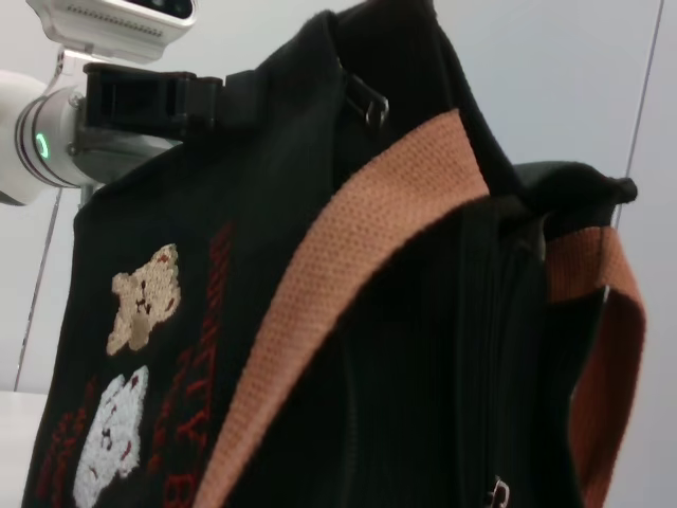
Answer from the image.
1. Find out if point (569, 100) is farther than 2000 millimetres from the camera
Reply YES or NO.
NO
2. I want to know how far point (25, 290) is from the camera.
approx. 752 millimetres
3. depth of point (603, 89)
approx. 673 millimetres
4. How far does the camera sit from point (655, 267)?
approx. 592 millimetres
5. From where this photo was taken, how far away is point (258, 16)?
approx. 848 millimetres
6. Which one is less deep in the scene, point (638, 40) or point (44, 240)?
point (638, 40)
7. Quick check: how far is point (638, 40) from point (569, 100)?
approx. 87 millimetres
